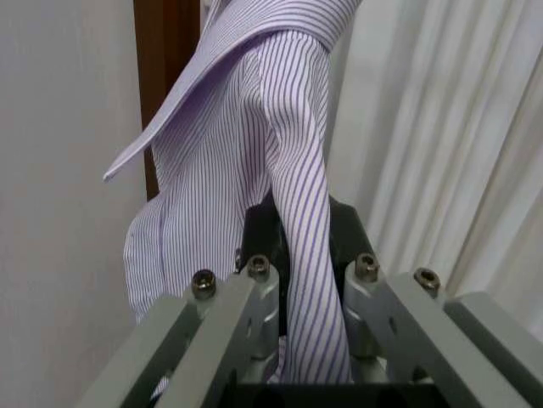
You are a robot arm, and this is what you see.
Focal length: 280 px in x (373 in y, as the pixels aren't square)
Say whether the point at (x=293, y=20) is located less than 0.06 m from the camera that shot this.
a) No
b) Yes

a

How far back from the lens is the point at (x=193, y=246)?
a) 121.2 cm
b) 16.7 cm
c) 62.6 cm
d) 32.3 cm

b

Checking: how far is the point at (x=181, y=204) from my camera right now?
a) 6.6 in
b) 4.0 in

a

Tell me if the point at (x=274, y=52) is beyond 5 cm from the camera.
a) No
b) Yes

b

